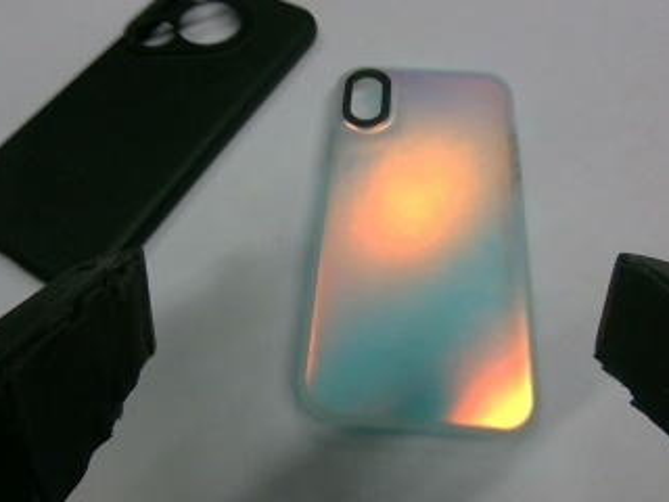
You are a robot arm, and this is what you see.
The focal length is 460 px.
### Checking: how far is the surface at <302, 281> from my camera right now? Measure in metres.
0.17 m

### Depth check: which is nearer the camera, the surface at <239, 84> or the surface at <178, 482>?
The surface at <178, 482>

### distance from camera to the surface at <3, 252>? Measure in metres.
0.17 m

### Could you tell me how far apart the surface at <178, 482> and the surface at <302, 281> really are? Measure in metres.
0.07 m

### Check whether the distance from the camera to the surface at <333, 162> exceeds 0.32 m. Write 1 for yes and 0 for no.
0

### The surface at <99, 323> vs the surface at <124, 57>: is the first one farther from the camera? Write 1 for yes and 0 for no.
0

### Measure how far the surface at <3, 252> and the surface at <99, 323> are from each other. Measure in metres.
0.13 m

